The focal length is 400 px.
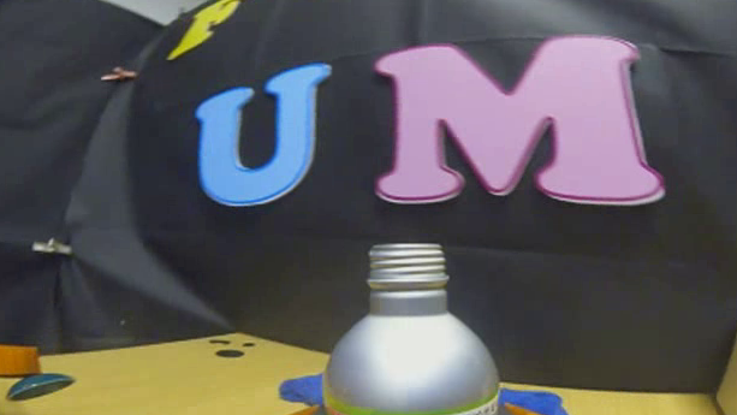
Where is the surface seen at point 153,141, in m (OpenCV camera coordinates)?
(-0.495, -0.193, 0.779)

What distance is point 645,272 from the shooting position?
38.0cm

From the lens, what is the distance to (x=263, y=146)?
62.1 centimetres

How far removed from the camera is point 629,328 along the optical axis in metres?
0.388

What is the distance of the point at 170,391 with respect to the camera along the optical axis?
45.2cm

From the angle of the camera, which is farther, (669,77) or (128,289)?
(128,289)

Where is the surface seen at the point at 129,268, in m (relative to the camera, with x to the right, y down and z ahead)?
(-0.547, 0.128, 0.741)

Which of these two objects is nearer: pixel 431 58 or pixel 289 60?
pixel 431 58

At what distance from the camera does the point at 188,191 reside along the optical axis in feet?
2.354

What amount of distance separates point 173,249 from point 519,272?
0.680 metres

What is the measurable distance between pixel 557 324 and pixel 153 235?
32.42 inches

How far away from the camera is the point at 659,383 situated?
365 mm

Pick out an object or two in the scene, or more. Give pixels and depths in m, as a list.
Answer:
- table (203, 396): 0.449 m

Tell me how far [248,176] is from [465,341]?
57.4cm

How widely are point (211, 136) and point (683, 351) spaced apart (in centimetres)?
86.0

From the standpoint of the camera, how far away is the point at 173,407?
40.0 centimetres

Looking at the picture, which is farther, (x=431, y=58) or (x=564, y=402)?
(x=431, y=58)

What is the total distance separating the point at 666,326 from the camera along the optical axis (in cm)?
36.3
